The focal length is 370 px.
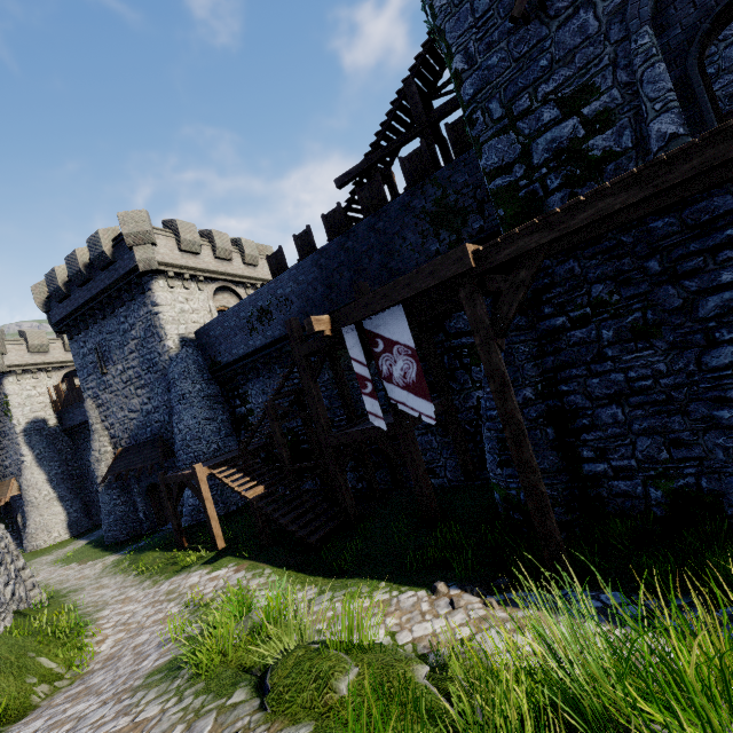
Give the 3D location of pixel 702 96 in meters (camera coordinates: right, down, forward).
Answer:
(6.22, -4.99, 6.78)

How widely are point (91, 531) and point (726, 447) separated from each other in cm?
3697

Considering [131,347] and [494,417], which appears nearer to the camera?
[494,417]

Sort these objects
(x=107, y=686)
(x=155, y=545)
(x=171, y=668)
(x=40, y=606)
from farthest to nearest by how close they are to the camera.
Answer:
1. (x=155, y=545)
2. (x=40, y=606)
3. (x=107, y=686)
4. (x=171, y=668)

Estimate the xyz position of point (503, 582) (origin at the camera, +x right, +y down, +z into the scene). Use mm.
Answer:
(2531, 3992, 6777)

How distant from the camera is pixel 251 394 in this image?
19.7m

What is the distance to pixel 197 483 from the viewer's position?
44.0 feet

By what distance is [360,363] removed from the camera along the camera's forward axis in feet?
28.1

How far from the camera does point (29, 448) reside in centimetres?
2889

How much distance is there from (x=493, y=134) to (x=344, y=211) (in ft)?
28.0

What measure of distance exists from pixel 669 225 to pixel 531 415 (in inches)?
167

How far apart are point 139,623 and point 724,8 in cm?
1825

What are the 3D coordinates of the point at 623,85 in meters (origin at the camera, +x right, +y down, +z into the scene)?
(4.87, -5.33, 6.95)

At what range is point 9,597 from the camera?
408 inches

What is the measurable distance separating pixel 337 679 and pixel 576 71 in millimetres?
10580

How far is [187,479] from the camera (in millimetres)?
13914

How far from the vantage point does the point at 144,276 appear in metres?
20.2

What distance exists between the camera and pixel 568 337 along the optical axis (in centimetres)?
770

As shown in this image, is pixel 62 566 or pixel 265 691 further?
pixel 62 566

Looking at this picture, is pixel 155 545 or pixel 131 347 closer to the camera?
pixel 155 545

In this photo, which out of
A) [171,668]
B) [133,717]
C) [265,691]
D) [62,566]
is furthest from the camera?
[62,566]

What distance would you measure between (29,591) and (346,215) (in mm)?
18470

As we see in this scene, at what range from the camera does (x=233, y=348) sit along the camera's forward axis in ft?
63.1
